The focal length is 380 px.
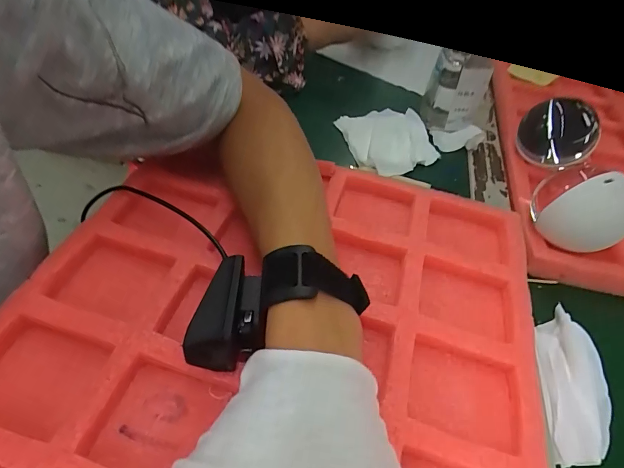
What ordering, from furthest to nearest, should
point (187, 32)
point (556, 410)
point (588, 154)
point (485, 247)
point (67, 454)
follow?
point (588, 154), point (485, 247), point (187, 32), point (556, 410), point (67, 454)

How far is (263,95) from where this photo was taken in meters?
0.32

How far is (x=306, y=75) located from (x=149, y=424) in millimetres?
396

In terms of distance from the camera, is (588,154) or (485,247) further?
(588,154)

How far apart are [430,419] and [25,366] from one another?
238mm

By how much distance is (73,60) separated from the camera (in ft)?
0.73

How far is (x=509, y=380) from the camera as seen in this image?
237mm

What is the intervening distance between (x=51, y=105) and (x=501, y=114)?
0.57 m

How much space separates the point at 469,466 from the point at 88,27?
1.060ft

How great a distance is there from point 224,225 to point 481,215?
0.22m

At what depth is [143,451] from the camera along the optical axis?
0.20 metres

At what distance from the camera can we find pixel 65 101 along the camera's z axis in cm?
24.3

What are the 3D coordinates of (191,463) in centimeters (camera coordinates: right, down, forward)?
(-4.8, 9.1, 15.0)

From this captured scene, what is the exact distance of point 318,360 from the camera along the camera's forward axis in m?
0.17

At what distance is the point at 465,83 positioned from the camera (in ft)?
1.37

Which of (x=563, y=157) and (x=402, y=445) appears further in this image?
(x=563, y=157)

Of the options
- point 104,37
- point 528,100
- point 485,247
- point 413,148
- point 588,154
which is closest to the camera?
point 104,37

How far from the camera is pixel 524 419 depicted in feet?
0.73

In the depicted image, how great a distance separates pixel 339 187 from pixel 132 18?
201 mm

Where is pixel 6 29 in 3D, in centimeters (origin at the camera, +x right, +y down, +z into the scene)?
(-16.0, -10.7, 19.8)

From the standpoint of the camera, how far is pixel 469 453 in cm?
20.5

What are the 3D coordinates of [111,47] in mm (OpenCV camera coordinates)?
(-121, -113, 229)

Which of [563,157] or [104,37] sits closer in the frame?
[104,37]
